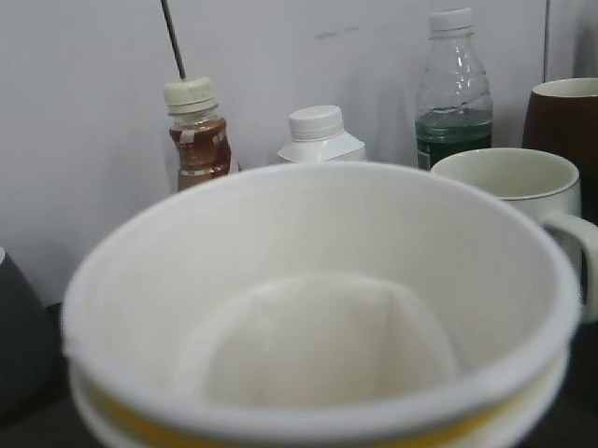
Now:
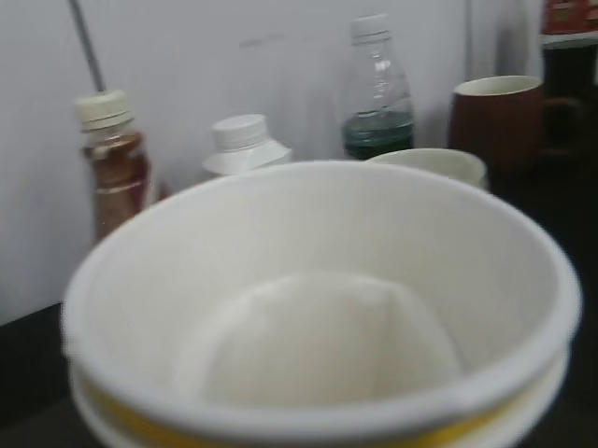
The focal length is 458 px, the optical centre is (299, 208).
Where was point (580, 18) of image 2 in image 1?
out of view
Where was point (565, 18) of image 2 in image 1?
out of view
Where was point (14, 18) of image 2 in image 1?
out of view
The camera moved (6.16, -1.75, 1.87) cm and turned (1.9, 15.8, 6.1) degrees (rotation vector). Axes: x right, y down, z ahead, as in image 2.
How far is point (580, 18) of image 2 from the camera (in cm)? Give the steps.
Match in image 1: out of view, so can't triangulate
Estimated depth ≈ 54.7 cm
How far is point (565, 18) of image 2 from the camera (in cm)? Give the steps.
Match in image 1: out of view, so can't triangulate
Estimated depth ≈ 55.5 cm
